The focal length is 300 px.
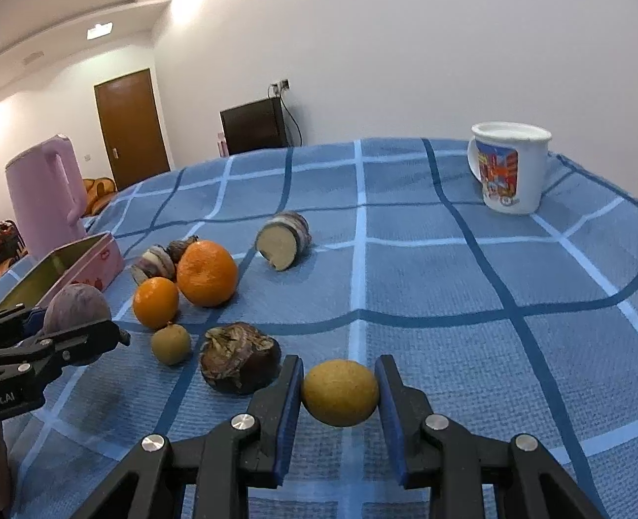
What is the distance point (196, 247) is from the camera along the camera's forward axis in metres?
0.22

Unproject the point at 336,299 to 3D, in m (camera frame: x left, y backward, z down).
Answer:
(-0.012, -0.205, 0.027)

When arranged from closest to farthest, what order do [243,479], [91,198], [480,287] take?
[243,479], [480,287], [91,198]

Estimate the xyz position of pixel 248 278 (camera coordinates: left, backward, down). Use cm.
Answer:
(6.0, -25.3, 1.5)

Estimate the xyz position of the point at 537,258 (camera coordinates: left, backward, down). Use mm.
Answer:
(-191, -216, -5)

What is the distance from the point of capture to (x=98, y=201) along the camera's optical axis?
2992 mm

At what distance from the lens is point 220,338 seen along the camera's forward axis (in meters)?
0.15

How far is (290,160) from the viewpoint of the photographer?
0.45 m

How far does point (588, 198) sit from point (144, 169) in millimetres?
4766

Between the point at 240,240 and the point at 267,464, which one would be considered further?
the point at 240,240

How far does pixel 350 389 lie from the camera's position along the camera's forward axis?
0.10 m

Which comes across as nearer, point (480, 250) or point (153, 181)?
point (480, 250)

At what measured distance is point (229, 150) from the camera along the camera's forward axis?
7.588 ft

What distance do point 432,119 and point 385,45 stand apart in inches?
17.41

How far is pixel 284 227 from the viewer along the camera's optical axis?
0.25 meters

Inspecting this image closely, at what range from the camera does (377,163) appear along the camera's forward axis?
414 mm

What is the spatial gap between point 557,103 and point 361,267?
45.18 inches

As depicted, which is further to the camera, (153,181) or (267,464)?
(153,181)

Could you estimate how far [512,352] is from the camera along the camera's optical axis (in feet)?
0.47

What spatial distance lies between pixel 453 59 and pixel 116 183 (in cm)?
432.6

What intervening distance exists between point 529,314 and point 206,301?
0.23 metres

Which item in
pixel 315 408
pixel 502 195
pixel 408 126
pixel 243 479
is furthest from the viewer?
pixel 408 126

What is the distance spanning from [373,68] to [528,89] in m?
0.75
